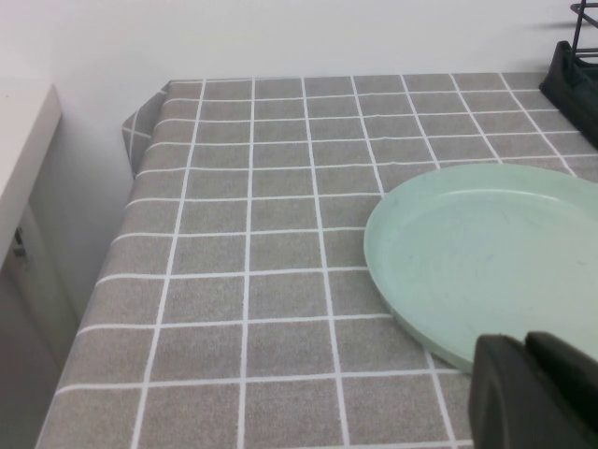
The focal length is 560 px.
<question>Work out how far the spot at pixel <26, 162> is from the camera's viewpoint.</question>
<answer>19.5 in</answer>
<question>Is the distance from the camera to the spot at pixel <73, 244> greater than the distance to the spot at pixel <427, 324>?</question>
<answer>yes</answer>
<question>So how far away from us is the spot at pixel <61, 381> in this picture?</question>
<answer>11.7 in</answer>
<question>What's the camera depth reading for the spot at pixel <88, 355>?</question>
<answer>12.2 in</answer>
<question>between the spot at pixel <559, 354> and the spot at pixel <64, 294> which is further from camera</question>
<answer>the spot at pixel <64, 294></answer>
